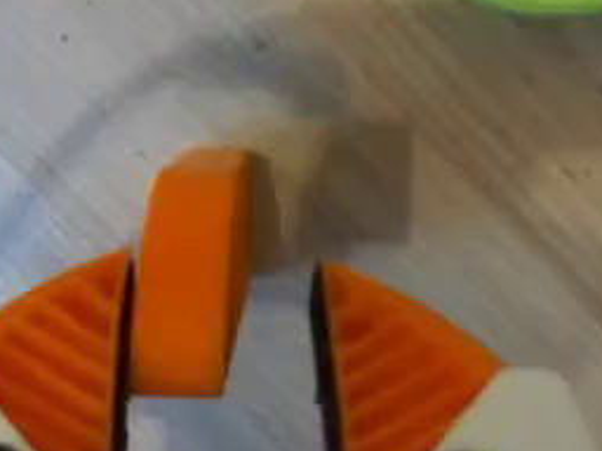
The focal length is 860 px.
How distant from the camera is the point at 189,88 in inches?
9.53

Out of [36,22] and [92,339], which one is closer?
[92,339]

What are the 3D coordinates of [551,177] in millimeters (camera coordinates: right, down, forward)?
(68, -13, 246)

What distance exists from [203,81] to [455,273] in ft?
0.296

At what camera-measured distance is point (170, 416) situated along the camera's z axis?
0.861 ft

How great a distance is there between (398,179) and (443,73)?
1.22 inches

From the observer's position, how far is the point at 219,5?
0.779ft

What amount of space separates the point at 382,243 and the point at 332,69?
51mm

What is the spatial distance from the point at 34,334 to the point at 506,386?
0.092 m

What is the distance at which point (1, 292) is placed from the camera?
0.255m

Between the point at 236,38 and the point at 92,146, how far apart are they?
0.052m

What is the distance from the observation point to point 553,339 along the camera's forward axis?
25.6 centimetres

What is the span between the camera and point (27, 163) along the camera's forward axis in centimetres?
24.7

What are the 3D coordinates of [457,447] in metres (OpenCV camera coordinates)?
(0.027, 0.039, 0.153)

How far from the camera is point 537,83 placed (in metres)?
0.241

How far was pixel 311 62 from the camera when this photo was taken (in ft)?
0.789

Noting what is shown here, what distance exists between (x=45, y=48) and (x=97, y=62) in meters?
0.015

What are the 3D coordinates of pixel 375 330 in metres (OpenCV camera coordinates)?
(0.015, 0.021, 0.178)

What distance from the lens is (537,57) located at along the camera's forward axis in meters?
0.240

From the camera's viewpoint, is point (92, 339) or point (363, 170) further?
point (363, 170)
